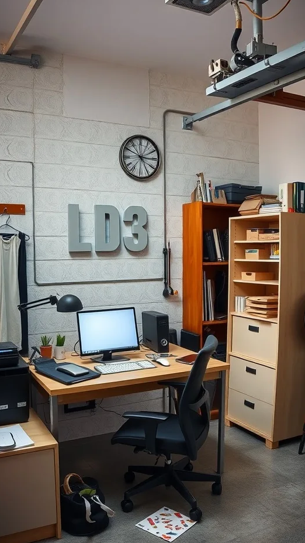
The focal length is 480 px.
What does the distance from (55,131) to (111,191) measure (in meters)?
0.64

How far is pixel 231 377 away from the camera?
13.5ft

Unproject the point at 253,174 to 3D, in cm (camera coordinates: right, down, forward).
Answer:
(100, -95, 471)

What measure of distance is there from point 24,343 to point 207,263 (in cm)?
168

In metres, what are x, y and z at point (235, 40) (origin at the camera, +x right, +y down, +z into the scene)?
(0.44, -1.24, 2.57)

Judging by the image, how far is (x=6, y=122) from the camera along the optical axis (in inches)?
141

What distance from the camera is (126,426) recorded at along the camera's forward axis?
2.93m

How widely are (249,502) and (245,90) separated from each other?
8.21ft

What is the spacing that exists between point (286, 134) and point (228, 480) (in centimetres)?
299

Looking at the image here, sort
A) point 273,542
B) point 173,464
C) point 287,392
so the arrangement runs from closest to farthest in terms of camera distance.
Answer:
point 273,542 → point 173,464 → point 287,392

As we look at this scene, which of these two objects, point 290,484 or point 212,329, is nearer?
point 290,484

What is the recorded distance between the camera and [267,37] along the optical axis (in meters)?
3.57

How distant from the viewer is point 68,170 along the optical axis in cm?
381

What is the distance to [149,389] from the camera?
3135 mm

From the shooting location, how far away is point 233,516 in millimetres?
2748

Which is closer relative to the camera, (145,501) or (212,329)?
(145,501)

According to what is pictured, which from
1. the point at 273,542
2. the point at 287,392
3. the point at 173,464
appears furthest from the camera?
the point at 287,392

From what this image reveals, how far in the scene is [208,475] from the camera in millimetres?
2946

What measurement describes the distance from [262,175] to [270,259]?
121 centimetres

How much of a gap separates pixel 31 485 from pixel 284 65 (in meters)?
2.56

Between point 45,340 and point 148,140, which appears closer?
point 45,340

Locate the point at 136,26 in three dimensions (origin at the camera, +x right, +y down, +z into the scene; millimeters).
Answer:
(-112, -1703, 3333)

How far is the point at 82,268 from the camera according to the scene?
3878 mm
